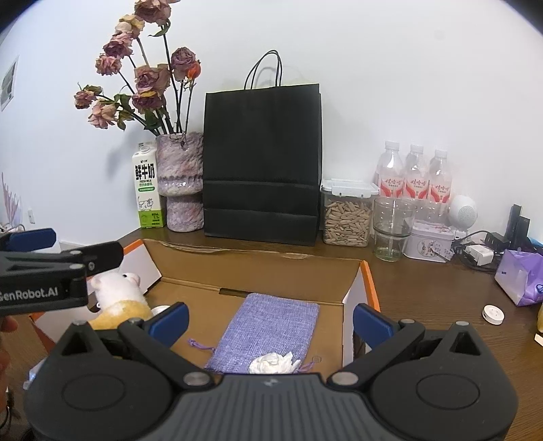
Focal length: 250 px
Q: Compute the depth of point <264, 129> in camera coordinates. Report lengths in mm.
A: About 468 millimeters.
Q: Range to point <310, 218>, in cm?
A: About 50 centimeters.
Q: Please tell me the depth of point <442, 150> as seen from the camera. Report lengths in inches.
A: About 18 inches.
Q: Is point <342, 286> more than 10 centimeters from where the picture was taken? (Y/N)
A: Y.
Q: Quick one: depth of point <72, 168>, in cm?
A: About 78 centimeters.
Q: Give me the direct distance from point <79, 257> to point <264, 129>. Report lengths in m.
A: About 0.44 meters.
